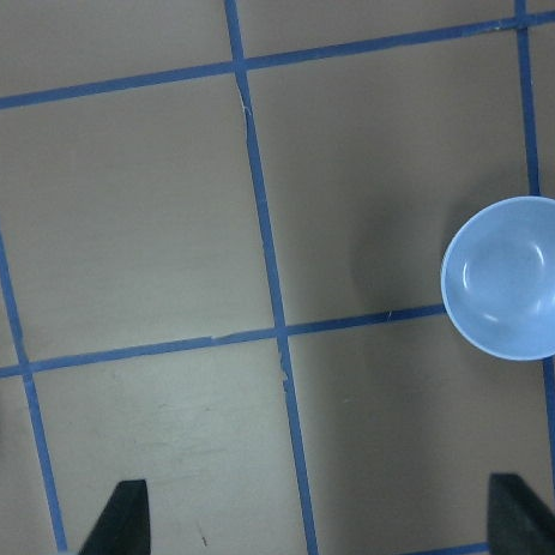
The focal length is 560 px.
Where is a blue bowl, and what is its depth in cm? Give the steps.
Pixel: (525, 266)
Edge pixels: (525, 197), (525, 360)
Apparent size = 360 − 197 = 163 px
True size ≈ 13.2 cm
Distance = focal length × true size ÷ apparent size = 560 × 13.2 ÷ 163 = 45.3 cm
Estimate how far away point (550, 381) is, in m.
0.513
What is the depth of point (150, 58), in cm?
47.7
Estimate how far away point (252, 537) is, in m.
0.532
